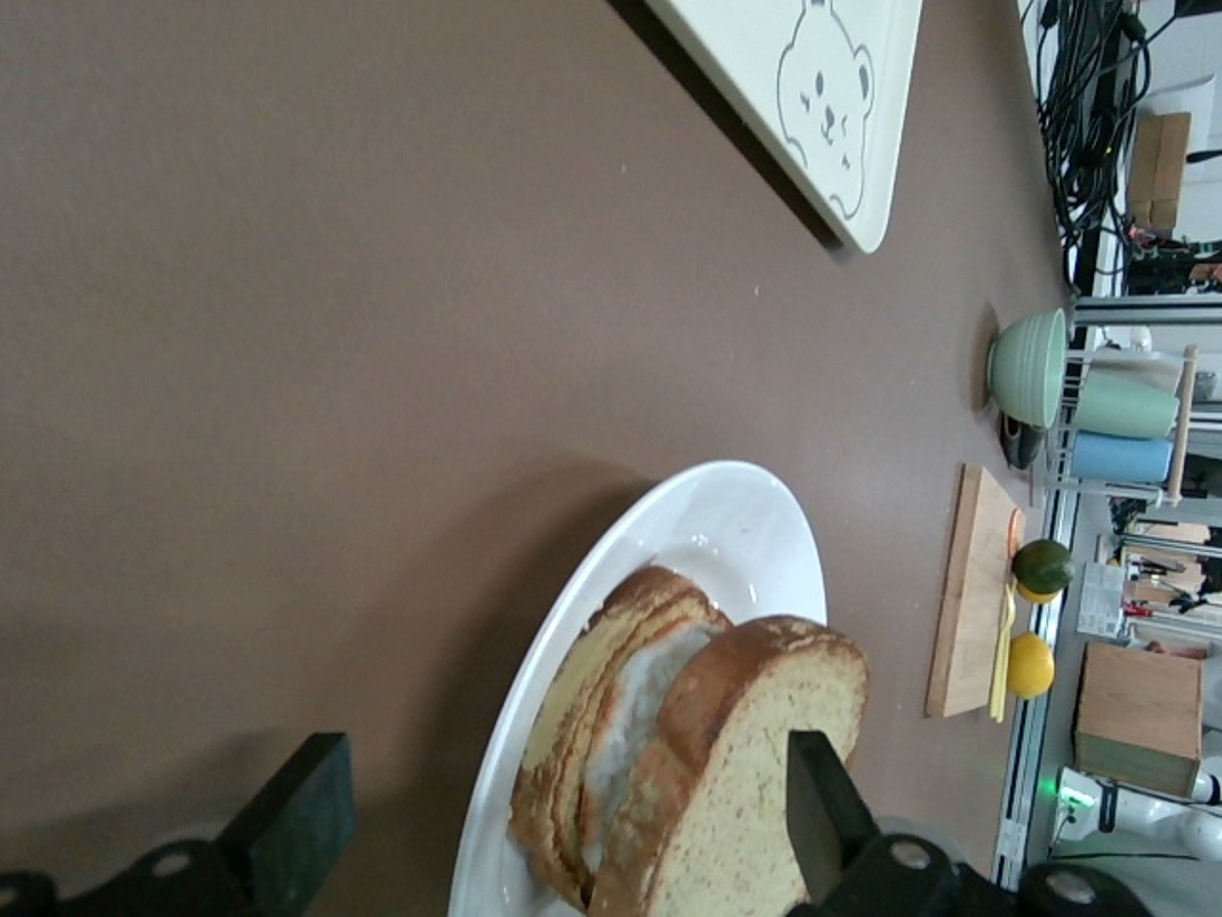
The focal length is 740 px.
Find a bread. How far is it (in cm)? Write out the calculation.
Position in the image: (655, 610)
Edges: (531, 866), (681, 576)
Apparent size = sqrt((681 - 531)**2 + (866 - 576)**2) = 326 px
Real size ~ 10.1 cm
Depth = focal length * real size / apparent size = 740 * 10.1 / 326 = 22.9 cm
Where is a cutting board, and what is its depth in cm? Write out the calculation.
Position in the image: (978, 572)
Edges: (959, 712), (995, 480)
Apparent size = sqrt((995 - 959)**2 + (712 - 480)**2) = 235 px
Real size ~ 23.5 cm
Depth = focal length * real size / apparent size = 740 * 23.5 / 235 = 74.0 cm
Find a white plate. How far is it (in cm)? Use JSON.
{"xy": [722, 524], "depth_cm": 27.4}
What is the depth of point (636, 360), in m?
0.259
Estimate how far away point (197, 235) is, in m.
0.139
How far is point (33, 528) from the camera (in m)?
0.123
